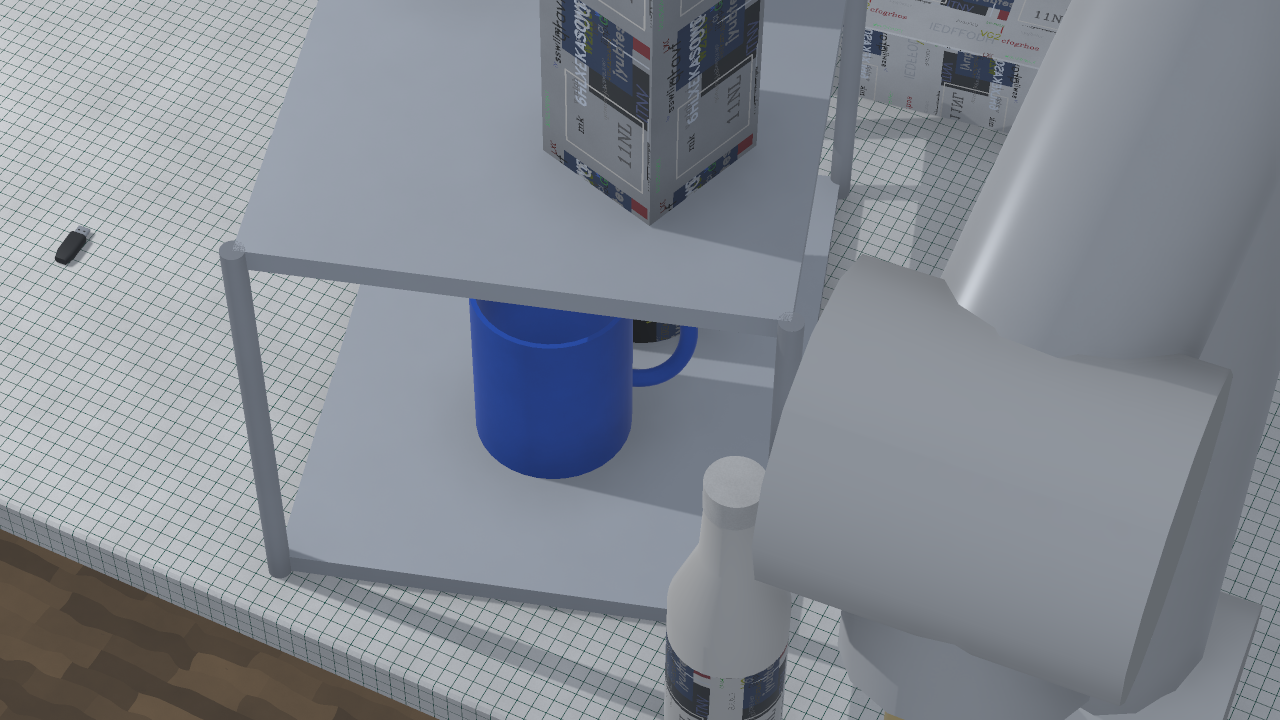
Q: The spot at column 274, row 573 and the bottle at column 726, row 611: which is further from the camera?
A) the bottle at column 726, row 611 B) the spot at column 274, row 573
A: B
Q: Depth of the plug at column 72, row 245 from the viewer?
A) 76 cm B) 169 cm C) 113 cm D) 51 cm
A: B
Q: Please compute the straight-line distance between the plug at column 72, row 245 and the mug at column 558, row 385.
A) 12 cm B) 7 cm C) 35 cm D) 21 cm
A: C
